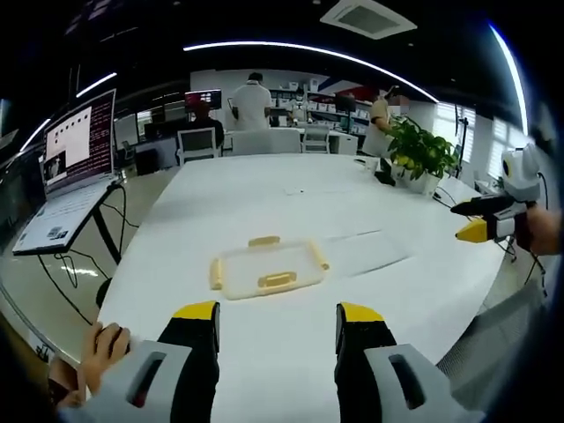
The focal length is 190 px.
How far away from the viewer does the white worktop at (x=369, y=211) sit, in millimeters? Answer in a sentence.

From where the picture was taken, the white worktop at (x=369, y=211) is about 510 mm away.

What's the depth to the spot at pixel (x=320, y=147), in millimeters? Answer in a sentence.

In camera coordinates, the spot at pixel (x=320, y=147) has a depth of 3052 mm.

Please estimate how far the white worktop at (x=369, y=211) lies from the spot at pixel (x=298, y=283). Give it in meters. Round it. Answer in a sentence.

The direct distance between the white worktop at (x=369, y=211) and the spot at pixel (x=298, y=283) works out to 0.35 m.

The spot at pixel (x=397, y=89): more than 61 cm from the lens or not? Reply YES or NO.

YES.

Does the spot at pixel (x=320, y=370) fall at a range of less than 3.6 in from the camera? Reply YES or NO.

NO.

